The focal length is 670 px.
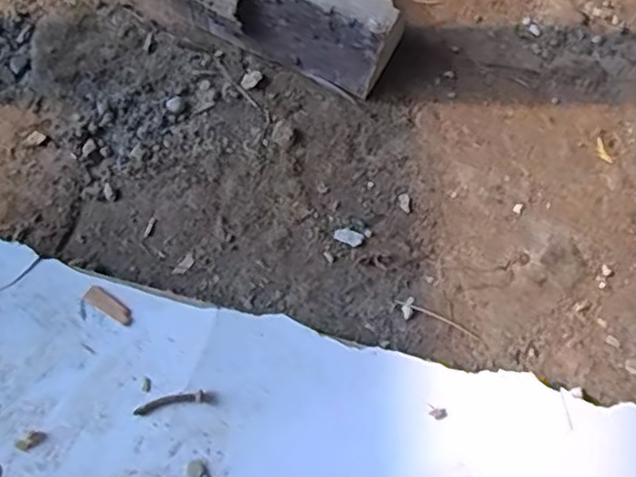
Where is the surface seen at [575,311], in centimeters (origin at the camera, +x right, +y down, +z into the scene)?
(12.9, 3.6, 34.5)

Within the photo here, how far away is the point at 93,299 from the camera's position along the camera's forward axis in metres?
0.314

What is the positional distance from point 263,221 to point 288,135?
55mm

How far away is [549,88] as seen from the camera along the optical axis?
1.307 feet

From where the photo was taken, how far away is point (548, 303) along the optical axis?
0.345m

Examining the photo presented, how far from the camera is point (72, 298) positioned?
31.4 centimetres

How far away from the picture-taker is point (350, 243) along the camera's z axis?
0.359 m

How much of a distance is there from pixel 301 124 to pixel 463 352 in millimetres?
155

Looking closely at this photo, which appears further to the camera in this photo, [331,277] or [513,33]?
[513,33]

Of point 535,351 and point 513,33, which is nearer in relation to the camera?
point 535,351

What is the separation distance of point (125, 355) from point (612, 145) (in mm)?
289

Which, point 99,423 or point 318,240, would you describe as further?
point 318,240

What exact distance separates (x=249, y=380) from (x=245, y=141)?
141 millimetres

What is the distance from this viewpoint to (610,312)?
13.62 inches

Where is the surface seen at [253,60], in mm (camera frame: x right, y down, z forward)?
(-39, -108, 401)

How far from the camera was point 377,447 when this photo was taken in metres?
0.302

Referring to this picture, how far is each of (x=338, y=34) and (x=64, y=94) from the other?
0.539 feet

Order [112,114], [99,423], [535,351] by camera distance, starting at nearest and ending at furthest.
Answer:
1. [99,423]
2. [535,351]
3. [112,114]

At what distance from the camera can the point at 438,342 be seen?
0.338 metres

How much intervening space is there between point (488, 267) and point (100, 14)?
278mm

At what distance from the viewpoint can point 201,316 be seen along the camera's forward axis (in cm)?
31.3

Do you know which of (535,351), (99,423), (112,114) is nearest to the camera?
(99,423)

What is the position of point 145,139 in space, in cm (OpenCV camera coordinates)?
(-9.9, -5.7, 37.7)
